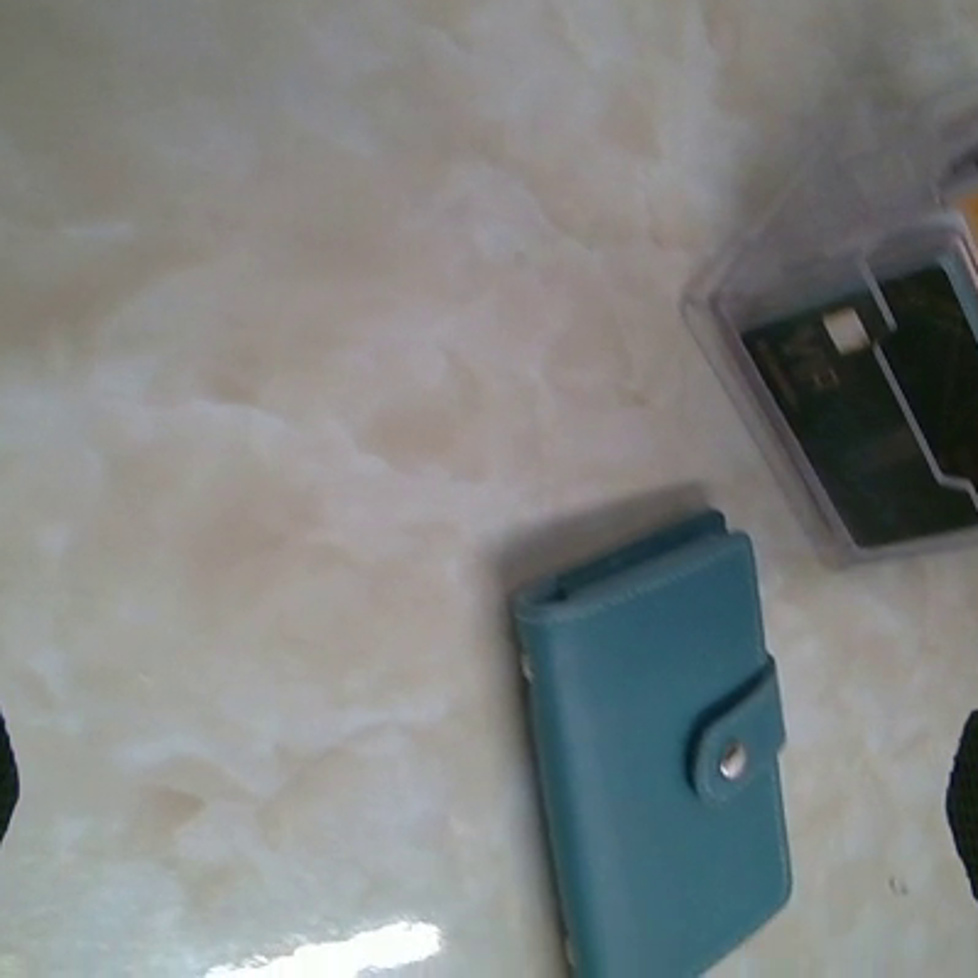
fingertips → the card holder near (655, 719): 145mm
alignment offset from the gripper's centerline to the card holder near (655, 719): right: 41mm and down: 95mm
